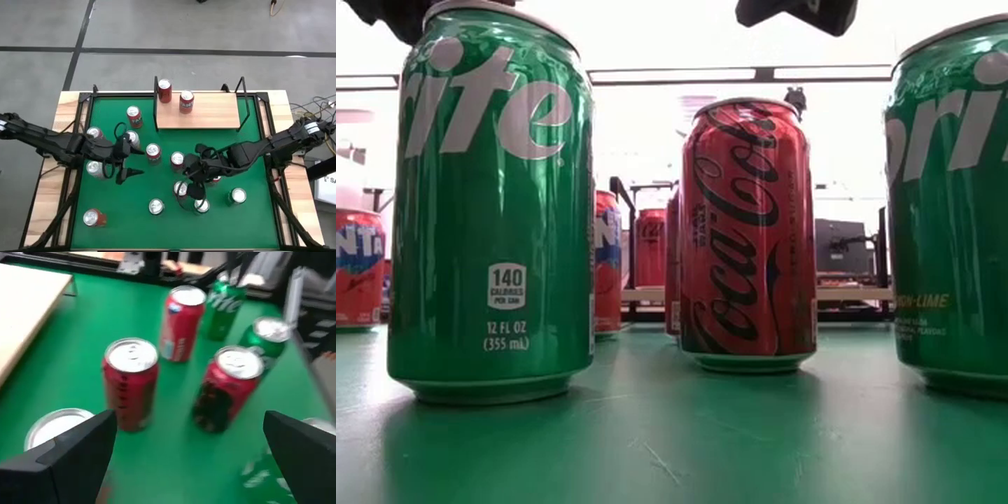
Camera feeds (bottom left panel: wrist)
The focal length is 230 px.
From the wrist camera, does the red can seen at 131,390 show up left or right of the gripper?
Left.
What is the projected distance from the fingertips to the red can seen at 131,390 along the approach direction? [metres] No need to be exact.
0.13 metres.
